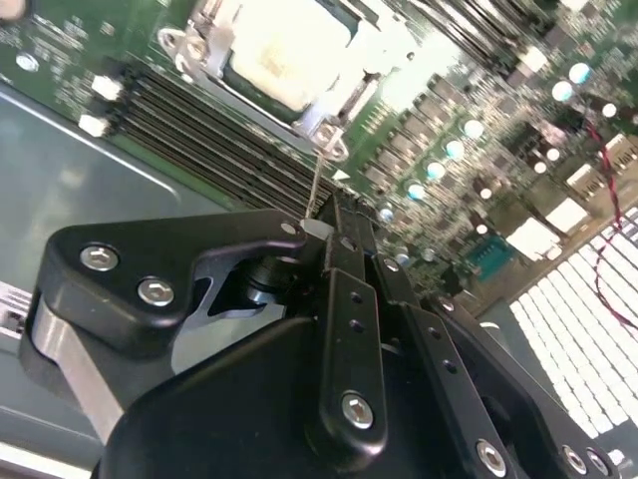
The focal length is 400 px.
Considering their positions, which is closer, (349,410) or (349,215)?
(349,410)

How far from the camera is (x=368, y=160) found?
0.675ft

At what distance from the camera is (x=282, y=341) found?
3.08 inches

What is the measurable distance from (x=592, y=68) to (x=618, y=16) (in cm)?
2.1

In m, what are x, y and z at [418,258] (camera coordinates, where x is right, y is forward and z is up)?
(0.061, 0.240, -0.013)

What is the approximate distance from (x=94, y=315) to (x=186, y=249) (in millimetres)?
23

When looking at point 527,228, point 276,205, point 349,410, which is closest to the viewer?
point 349,410

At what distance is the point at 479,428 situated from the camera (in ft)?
0.227

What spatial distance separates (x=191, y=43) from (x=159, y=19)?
0.060ft

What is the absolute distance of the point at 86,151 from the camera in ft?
0.648

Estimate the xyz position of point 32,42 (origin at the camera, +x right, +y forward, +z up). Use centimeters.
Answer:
(-13.0, 17.9, 8.9)

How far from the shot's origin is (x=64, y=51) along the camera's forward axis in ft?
0.592

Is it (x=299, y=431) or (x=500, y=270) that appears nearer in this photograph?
(x=299, y=431)

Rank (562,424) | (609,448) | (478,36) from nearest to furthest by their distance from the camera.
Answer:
(562,424) → (609,448) → (478,36)

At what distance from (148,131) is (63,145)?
0.043 meters

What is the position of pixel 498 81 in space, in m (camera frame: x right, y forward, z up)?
(0.085, 0.183, 0.073)

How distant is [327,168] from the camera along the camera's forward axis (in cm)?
20.9

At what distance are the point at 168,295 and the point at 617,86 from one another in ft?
0.717

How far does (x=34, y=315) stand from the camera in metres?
0.072

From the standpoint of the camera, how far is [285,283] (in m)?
0.109

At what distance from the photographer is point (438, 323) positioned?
0.098 meters

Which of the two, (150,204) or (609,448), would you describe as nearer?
(609,448)

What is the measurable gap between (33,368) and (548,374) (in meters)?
0.188
